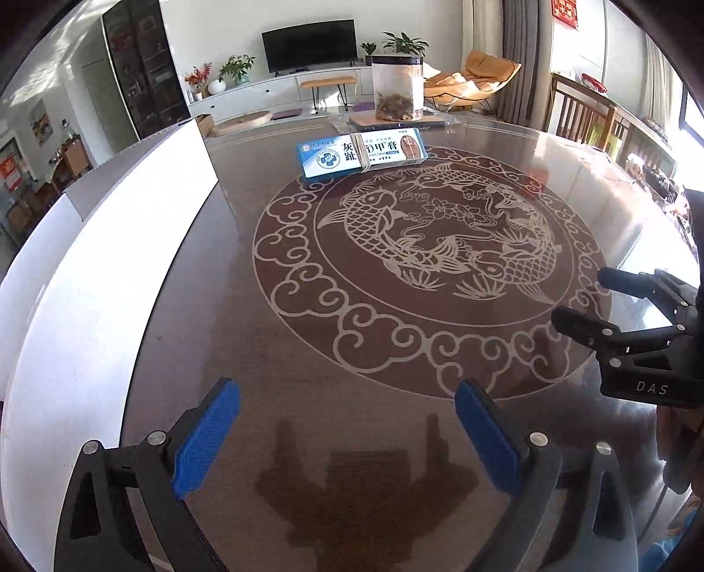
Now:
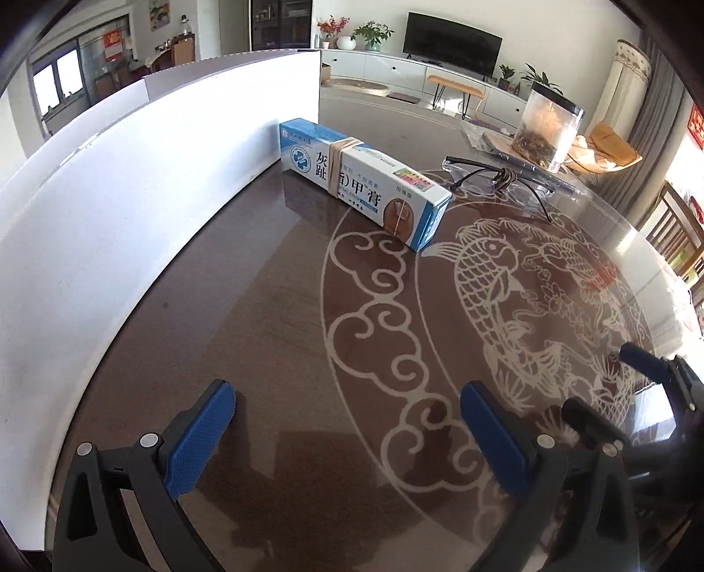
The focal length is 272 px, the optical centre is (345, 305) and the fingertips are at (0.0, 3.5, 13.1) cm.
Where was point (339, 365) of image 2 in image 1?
[284, 315]
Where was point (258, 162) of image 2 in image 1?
[185, 222]
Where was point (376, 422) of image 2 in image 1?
[323, 338]
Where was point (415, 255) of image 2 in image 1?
[313, 230]
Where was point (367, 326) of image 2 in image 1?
[294, 285]
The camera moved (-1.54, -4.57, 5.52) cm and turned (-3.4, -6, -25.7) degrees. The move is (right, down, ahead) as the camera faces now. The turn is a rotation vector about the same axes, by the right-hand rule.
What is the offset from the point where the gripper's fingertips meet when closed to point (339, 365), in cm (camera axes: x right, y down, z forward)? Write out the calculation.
Match in image 1: (284, 315)
Lens distortion: small
Corrected for the turn = (284, 315) rotated by (3.4, 6, 25.7) degrees = (318, 279)
Shift in y = 279 - 365 = -86 px
Pixels from centre = 279 - 305 = -26 px
Depth = (focal length * move down - pixels from centre * move ahead) / shift = (272 * (-4.57) - (-26) * 5.52) / (-86) = (-1243.04 - (-143.52)) / (-86) = -1099.52 / (-86) = 12.8 cm
Right of the camera = (x - centre x) * depth / focal length = (339 - 345) * 12.8 / 272 = -0.3 cm
Down from the camera = (y - centre y) * depth / focal length = (365 - 305) * 12.8 / 272 = 2.8 cm
Offset = (right, down, depth) - fingertips = (-0.3, 2.8, 12.8) - (0.0, 3.5, 13.1) = (-0.3, -0.7, -0.3) cm
Between the fingers? yes
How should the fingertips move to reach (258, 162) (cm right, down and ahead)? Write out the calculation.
Match in image 1: (185, 222)
Lens distortion: too large to triangulate
Estimated depth: about 19.1 cm
Right of the camera: about -7.0 cm
Down from the camera: about -11.6 cm
Offset = (right, down, depth) - fingertips = (-7.0, -11.6, 19.1) - (0.0, 3.5, 13.1) = (-7.0, -15.1, 6.0) cm
Between the fingers? no
